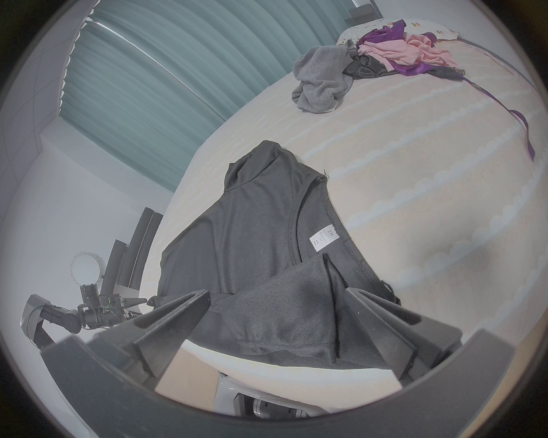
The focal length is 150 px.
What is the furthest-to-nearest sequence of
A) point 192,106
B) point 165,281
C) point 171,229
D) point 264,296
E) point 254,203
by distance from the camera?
point 192,106 > point 171,229 > point 165,281 > point 254,203 > point 264,296

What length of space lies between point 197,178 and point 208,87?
45.34 inches

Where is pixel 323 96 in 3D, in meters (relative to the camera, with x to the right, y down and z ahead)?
(0.103, -0.253, 0.244)

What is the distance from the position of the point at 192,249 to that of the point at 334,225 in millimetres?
349

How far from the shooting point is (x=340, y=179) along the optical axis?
7.41 inches

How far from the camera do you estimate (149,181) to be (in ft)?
6.516

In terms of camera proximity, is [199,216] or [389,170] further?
[199,216]

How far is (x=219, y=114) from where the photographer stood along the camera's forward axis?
1.300 metres

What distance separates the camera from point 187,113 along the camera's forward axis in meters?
1.252

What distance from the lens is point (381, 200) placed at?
0.144 m

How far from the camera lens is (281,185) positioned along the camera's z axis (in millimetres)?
244

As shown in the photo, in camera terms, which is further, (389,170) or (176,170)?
(176,170)

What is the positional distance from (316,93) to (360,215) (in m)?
0.274

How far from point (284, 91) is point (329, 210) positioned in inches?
27.02

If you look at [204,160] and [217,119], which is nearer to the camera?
[204,160]

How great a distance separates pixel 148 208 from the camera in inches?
71.78

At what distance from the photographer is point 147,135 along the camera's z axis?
136.2 centimetres

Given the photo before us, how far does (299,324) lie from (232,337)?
107 mm

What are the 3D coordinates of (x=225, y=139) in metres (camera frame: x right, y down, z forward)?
(-0.254, -0.417, 0.704)

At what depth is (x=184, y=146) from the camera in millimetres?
1593

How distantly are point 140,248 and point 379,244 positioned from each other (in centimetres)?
243.0

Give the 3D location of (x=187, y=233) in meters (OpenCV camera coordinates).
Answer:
(-0.269, 0.046, 0.420)

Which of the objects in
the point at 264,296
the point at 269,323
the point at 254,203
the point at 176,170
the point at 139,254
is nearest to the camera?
the point at 269,323
